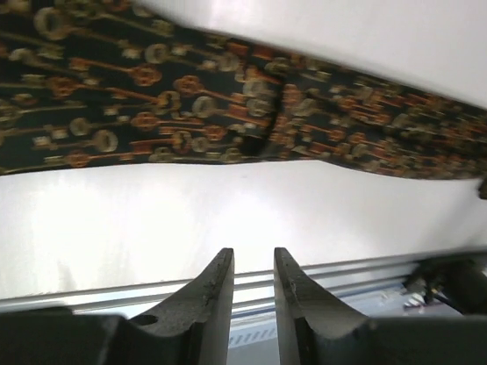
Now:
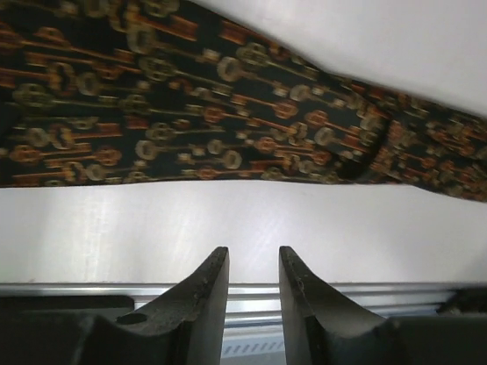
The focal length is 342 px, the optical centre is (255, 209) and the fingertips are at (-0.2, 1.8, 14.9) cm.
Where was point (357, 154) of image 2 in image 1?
[250, 128]
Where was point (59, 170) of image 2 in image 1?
out of view
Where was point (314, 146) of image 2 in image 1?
[201, 120]
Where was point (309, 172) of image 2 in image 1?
[205, 151]
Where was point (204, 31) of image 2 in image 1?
out of view
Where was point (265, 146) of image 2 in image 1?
[144, 122]
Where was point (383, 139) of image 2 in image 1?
[279, 107]
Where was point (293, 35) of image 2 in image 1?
out of view
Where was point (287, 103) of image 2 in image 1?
[145, 67]
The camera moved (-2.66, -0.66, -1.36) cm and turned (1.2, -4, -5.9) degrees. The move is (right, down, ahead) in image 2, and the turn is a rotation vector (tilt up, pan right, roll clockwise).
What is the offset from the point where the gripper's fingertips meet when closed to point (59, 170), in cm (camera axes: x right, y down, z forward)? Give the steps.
In image 1: out of view, so can't triangulate
Estimated depth ≈ 15.7 cm
Right of the camera = (x − centre x) × depth ÷ focal length = (59 − 255) × 15.7 ÷ 342 = -9.0 cm
Down from the camera = (y − centre y) × depth ÷ focal length = (170 − 209) × 15.7 ÷ 342 = -1.8 cm
From the fingertips = (right, down, depth) − fingertips = (-9.0, -1.8, 15.7) − (-0.2, 1.8, 14.9) = (-8.8, -3.6, 0.8) cm
Between the fingers? no
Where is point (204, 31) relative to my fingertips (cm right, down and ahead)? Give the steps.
In image 1: out of view, so can't triangulate
Estimated depth ≈ 13.3 cm
Right of the camera = (x − centre x) × depth ÷ focal length = (204 − 255) × 13.3 ÷ 342 = -2.0 cm
Down from the camera = (y − centre y) × depth ÷ focal length = (31 − 209) × 13.3 ÷ 342 = -6.9 cm
From the fingertips = (right, down, depth) − fingertips = (-2.0, -6.9, 13.3) − (-0.2, 1.8, 14.9) = (-1.8, -8.7, -1.6) cm
Between the fingers? no
